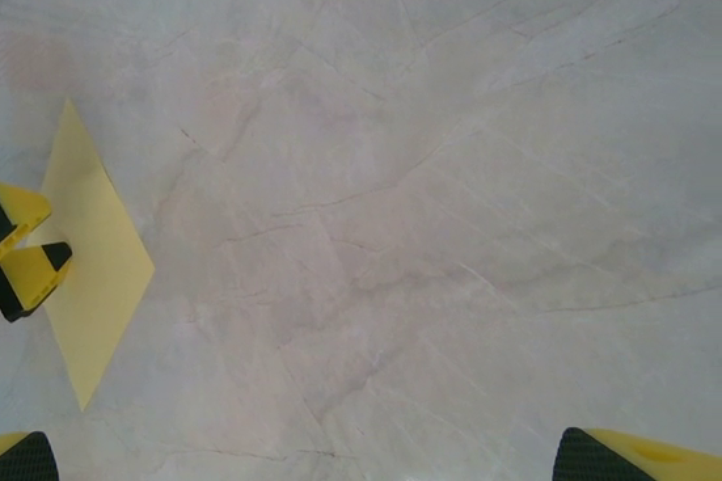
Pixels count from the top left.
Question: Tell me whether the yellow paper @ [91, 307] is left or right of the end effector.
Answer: left

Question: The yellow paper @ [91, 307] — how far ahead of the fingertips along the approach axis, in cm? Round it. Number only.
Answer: 30

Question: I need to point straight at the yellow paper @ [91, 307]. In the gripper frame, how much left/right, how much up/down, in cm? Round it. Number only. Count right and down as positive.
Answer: [-18, 15]

